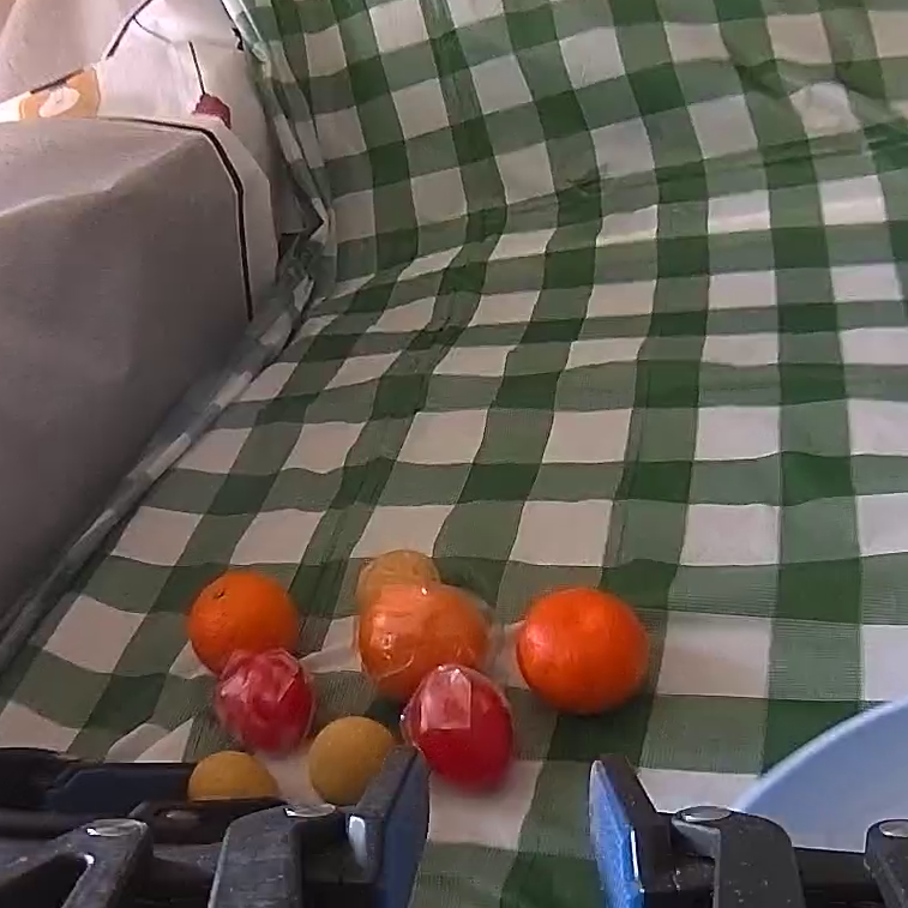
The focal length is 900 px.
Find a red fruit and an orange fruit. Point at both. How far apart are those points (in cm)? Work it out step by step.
Red fruit: at (455, 723), depth ≈ 23.9 cm
Orange fruit: at (581, 643), depth ≈ 25.3 cm
Difference in the image plane ≈ 4.0 cm
Depth difference = 25.3 − 23.9 = 1.4 cm
Total distance = √(difference in the image plane² + depth difference²) = √(4.0² + 1.4²) = 4.2 cm
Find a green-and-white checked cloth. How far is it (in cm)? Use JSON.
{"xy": [901, 220], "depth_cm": 40.5}
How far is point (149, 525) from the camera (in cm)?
37.2
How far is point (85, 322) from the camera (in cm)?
35.6
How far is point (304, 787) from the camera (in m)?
0.259
